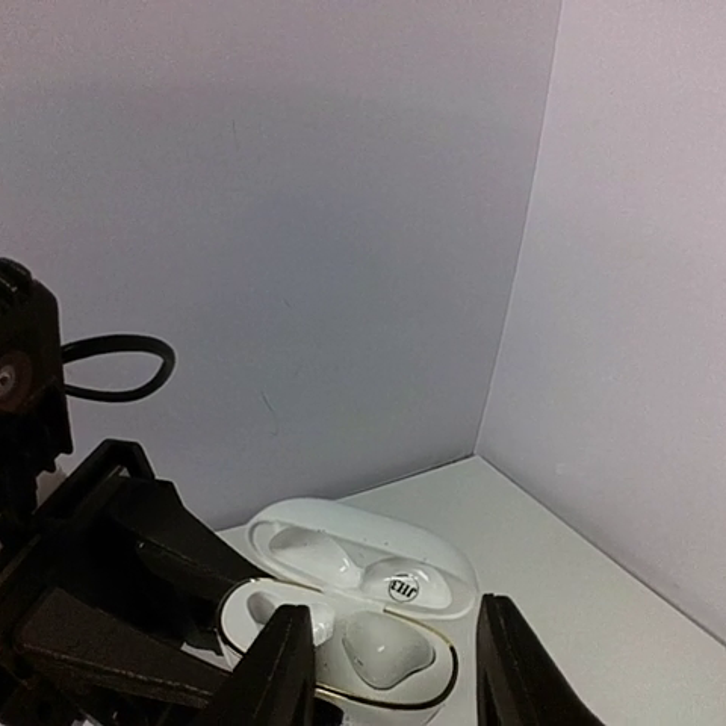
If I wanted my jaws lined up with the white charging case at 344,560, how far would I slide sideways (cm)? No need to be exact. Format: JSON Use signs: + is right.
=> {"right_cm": -1}
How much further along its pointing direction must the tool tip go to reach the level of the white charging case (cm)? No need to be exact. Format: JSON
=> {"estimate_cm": 2}
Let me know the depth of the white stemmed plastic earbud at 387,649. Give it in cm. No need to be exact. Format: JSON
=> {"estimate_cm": 9}
